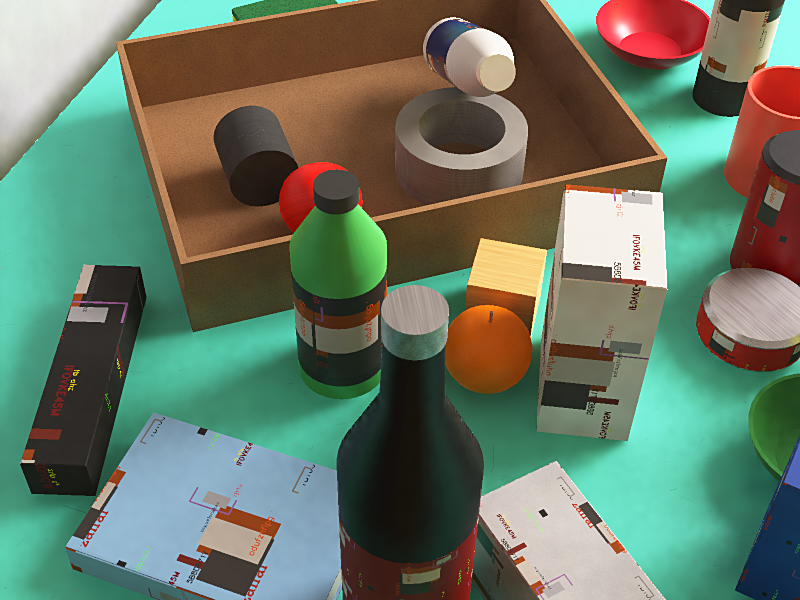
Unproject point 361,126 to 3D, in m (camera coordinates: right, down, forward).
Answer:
(-0.036, -0.162, 1.076)

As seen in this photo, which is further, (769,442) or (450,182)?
(450,182)

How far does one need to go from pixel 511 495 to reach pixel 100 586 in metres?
0.274

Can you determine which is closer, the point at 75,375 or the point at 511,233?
the point at 75,375

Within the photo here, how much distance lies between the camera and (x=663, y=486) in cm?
80.7

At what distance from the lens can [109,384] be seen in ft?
2.693

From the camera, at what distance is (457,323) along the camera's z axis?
0.839 m

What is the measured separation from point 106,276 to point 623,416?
1.329 ft

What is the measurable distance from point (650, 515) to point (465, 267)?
0.265 m

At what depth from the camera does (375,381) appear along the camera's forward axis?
0.860 metres

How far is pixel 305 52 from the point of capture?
1.108 m

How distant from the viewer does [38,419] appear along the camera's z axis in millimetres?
795

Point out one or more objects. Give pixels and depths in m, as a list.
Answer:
- can (751,319): 0.870 m

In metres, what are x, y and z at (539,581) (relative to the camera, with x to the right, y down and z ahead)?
(0.081, 0.163, 0.666)

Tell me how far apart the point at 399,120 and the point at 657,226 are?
32.1 centimetres

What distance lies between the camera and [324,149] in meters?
1.052

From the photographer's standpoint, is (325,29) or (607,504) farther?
(325,29)

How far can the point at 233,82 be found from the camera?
110.6 centimetres
